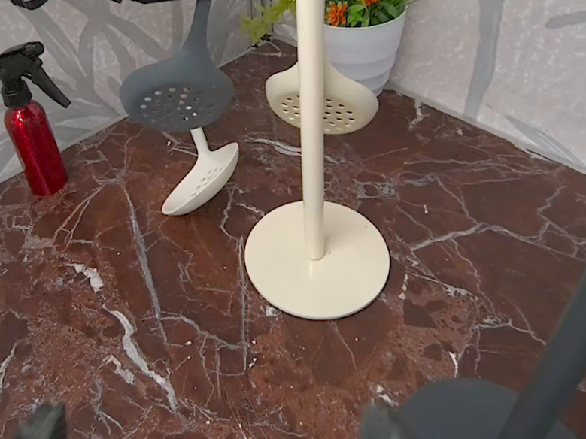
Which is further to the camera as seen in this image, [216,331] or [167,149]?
[167,149]

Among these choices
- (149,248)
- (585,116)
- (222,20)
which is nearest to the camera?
(149,248)

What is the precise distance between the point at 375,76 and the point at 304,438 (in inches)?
16.95

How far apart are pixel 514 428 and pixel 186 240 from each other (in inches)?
12.95

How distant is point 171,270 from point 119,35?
394mm

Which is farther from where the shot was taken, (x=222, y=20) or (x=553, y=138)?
(x=222, y=20)

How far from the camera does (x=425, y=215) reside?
1.871 feet

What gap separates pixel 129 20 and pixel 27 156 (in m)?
0.28

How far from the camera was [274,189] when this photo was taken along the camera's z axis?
0.60m

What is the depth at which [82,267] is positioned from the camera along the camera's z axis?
1.700 ft

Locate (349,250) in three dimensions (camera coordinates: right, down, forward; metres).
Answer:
(0.051, 0.025, 0.529)

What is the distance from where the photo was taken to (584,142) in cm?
62.8

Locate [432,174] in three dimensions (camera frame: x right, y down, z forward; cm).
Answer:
(15.2, -5.2, 61.0)

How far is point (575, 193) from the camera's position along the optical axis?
590mm

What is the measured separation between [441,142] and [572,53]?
0.520ft

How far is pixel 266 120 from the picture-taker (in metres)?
0.69

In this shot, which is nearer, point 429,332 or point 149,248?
point 429,332

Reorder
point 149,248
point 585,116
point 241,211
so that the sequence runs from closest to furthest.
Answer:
point 149,248
point 241,211
point 585,116

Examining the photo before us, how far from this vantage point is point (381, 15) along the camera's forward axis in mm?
624

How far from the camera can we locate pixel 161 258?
1.731ft

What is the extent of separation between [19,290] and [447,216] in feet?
1.47

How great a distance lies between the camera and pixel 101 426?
41.4cm

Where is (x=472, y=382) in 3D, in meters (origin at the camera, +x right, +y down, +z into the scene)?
(0.133, 0.112, 0.444)
